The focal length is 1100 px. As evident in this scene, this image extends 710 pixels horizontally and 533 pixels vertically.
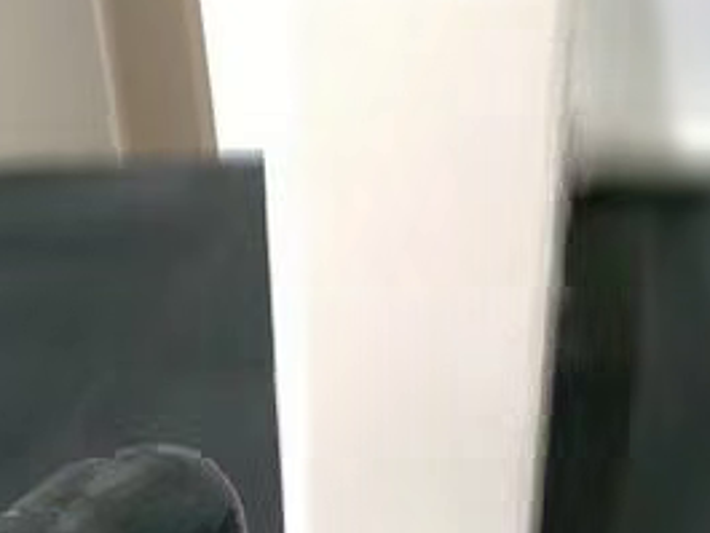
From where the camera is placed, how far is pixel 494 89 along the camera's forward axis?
136 millimetres

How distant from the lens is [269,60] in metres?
0.139

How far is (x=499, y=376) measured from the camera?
0.493 feet

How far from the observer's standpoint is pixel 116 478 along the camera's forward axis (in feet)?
0.283

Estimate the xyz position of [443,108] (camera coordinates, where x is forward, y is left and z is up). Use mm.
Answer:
(138, -11, 19)

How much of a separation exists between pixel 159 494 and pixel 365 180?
0.065 m

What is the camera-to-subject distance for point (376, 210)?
0.144 meters

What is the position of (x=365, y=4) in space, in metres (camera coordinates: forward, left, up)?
(0.134, -0.002, 0.031)

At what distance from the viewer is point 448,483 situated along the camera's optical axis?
0.157 meters

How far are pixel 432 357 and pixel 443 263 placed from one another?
0.014 meters

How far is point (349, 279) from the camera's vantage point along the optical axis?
5.84 inches

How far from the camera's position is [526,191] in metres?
0.140

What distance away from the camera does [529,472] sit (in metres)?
0.156

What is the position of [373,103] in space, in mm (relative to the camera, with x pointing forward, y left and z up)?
(139, -3, 20)
